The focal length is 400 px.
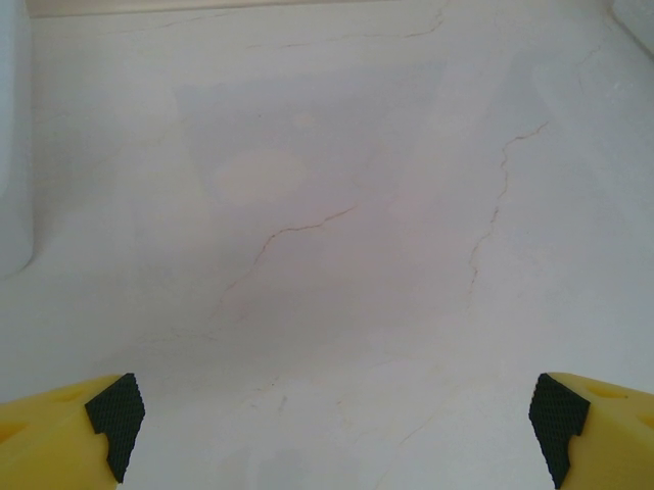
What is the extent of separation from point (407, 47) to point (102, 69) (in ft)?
1.010

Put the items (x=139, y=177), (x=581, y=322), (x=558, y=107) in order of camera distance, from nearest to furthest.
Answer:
(x=581, y=322), (x=139, y=177), (x=558, y=107)

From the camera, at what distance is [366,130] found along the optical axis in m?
0.368

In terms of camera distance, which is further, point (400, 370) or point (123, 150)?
point (123, 150)

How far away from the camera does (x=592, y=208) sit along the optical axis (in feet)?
1.144

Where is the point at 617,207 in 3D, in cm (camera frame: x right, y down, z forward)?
(25.7, -3.3, 35.2)

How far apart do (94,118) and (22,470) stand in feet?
1.156

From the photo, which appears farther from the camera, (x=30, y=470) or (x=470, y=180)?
(x=470, y=180)

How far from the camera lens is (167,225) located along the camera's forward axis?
0.301 metres

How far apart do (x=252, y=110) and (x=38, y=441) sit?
0.340 metres

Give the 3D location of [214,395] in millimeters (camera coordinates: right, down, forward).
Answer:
(-70, 94, 248)

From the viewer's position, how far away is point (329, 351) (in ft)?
0.878

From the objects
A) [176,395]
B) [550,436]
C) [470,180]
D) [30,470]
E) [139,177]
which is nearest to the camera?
[30,470]

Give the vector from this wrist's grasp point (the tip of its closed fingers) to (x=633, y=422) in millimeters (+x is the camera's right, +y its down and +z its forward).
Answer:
(50, -5, -26)

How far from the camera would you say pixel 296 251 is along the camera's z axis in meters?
0.301

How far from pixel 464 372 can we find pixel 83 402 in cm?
24.4

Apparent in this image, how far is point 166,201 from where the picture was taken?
0.311 meters

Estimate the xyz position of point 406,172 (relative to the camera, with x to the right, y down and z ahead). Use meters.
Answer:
(0.068, -0.063, 0.348)

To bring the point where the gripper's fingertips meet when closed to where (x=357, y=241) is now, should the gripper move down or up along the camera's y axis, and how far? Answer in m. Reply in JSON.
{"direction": "up", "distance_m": 0.037}

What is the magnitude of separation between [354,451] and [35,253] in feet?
0.835

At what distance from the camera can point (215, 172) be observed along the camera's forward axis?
0.329m

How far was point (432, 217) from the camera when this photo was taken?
12.90 inches

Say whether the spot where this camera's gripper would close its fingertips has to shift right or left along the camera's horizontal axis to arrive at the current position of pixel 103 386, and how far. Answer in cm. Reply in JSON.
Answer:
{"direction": "left", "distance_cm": 4.8}

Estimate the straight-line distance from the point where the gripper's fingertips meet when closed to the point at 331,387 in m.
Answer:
0.173

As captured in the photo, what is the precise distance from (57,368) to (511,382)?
0.292 metres

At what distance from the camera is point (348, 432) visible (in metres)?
0.245

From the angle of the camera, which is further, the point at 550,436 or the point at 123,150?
the point at 123,150
